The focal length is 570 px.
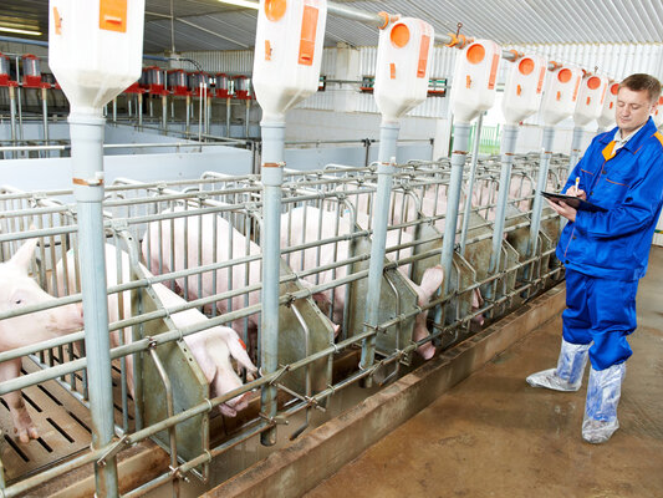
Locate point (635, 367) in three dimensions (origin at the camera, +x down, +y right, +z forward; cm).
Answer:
(95, 242, 447)

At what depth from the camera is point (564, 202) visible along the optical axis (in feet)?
10.5

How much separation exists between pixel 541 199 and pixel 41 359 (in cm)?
429

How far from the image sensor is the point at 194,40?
15823mm

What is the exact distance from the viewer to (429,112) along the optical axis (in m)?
12.3

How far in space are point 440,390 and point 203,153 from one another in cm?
448

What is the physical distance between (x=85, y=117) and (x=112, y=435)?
1.14 metres

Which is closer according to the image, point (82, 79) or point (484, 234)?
point (82, 79)

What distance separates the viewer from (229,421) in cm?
305

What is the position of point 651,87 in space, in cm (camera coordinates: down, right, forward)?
(-86, 171, 300)

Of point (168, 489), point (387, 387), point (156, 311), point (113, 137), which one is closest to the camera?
point (156, 311)

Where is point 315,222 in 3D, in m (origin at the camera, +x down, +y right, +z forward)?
(-0.22, -0.13, 4.75)

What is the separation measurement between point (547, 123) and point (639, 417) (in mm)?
2474

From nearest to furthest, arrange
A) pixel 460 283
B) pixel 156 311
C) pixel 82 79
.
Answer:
1. pixel 82 79
2. pixel 156 311
3. pixel 460 283

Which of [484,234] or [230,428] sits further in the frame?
[484,234]

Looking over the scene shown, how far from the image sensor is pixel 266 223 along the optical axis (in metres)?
2.57

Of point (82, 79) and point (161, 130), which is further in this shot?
point (161, 130)

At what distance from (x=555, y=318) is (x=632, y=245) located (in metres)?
2.53

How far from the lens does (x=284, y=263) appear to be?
331cm

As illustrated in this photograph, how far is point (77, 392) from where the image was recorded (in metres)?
3.23

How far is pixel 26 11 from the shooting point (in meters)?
13.5

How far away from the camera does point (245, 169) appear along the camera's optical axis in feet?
24.6

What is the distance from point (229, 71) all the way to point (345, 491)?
597 inches
